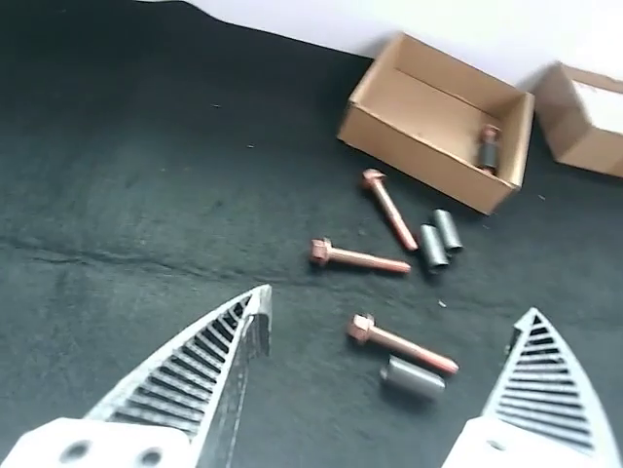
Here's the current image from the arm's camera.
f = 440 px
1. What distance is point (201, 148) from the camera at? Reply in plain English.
From the viewpoint of this photo, point (201, 148) is 34.0 cm away.
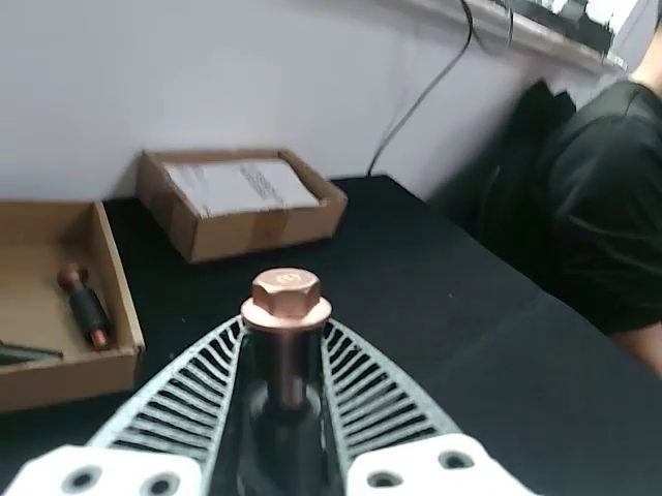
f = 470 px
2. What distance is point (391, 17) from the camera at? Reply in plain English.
From the viewpoint of this photo, point (391, 17) is 61.4 cm away.
